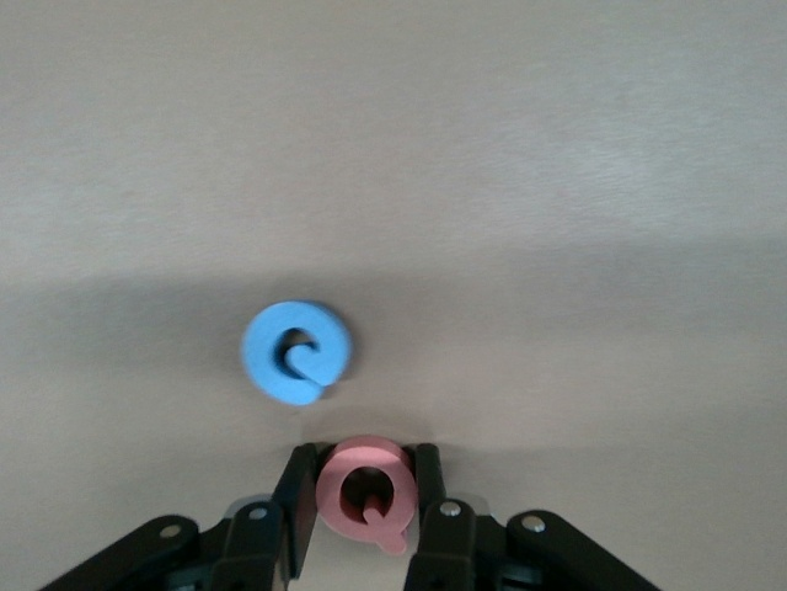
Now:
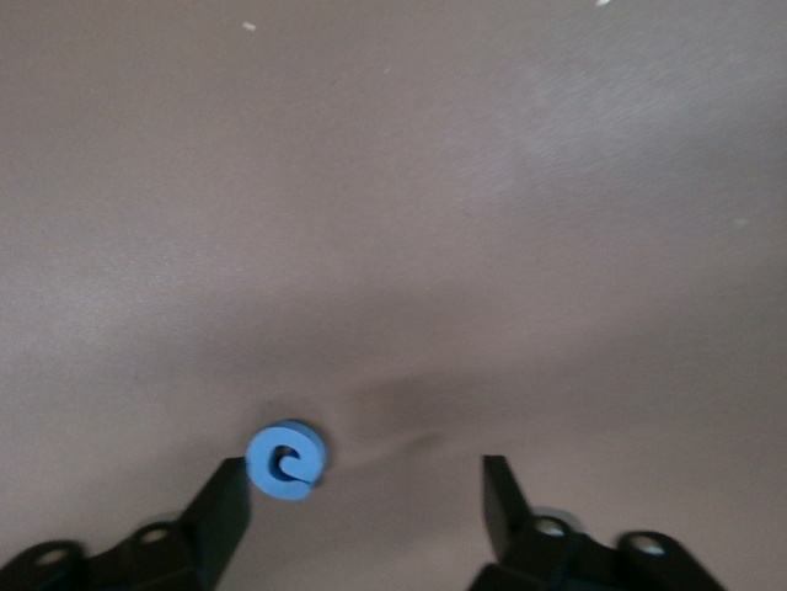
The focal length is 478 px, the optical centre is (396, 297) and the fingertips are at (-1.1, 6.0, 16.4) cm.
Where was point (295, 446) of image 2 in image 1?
[315, 332]
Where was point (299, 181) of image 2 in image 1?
out of view
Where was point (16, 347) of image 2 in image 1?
out of view
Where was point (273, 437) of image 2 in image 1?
[290, 316]
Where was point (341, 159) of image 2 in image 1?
out of view
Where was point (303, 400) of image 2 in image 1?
[324, 280]
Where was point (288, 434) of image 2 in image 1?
[310, 315]
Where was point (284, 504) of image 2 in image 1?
[278, 408]
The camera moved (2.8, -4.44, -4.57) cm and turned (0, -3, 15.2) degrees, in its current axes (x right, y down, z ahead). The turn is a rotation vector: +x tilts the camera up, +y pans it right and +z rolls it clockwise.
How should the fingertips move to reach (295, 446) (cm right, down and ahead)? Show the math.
In image 1: (315, 332)
Lens distortion: small
Without the rotation = (315, 332) rotated by (0, 3, -15.2) degrees = (352, 348)
Shift in y = 348 - 446 = -98 px
Pixels from centre = 348 - 297 = 51 px
Depth = (focal length * move down - pixels from centre * move ahead) / shift = (478 * (-4.44) - 51 * (-4.57)) / (-98) = (-2122.32 - (-233.07)) / (-98) = -1889.25 / (-98) = 19.3 cm
Right of the camera = (x - centre x) * depth / focal length = (295 - 396) * 19.3 / 478 = -4.1 cm
Down from the camera = (y - centre y) * depth / focal length = (446 - 297) * 19.3 / 478 = 6.0 cm
Offset = (right, down, depth) - fingertips = (-4.1, 6.0, 19.3) - (-1.1, 6.0, 16.4) = (-3.0, 0.0, 2.9) cm
Is that point where the fingertips would close? no
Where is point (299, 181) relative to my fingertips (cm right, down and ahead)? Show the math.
In image 1: out of view, so can't triangulate
Depth ≈ 18.9 cm
Right of the camera = (x - centre x) * depth / focal length = (299 - 396) * 18.9 / 478 = -3.8 cm
Down from the camera = (y - centre y) * depth / focal length = (181 - 297) * 18.9 / 478 = -4.6 cm
Offset = (right, down, depth) - fingertips = (-3.8, -4.6, 18.9) - (-1.1, 6.0, 16.4) = (-2.7, -10.6, 2.5) cm
Is that point where the fingertips would close? no
